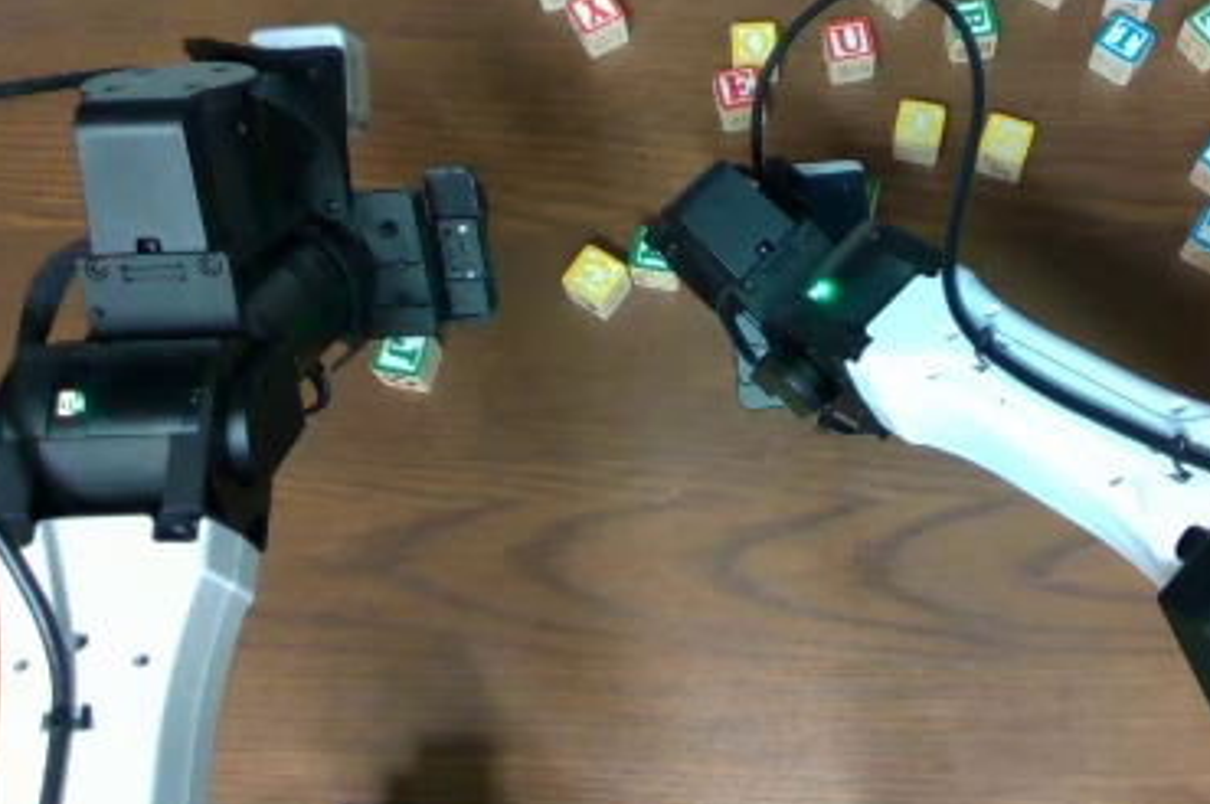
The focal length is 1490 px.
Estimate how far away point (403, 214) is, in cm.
61.4
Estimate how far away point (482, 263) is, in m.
0.642
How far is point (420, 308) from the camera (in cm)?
62.9
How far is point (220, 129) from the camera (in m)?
0.503
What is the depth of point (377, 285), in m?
0.627
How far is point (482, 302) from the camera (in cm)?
64.8
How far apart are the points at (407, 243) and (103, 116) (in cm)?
15.6
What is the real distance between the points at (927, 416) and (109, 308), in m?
0.297
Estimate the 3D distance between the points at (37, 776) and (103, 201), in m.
0.181
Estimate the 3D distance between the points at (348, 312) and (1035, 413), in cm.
27.6
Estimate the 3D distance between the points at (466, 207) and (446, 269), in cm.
2.8
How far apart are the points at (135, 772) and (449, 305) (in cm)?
26.9
